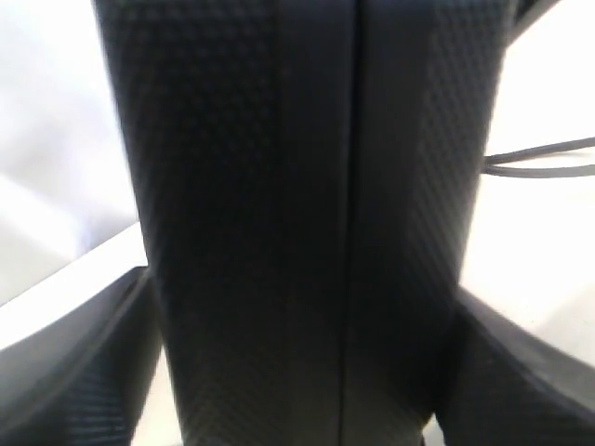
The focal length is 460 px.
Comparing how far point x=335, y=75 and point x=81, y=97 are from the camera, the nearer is point x=335, y=75.
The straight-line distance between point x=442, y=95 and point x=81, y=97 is 14.7 inches.
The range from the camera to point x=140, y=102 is 2.4 inches.
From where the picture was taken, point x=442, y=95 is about 2.6 inches away.
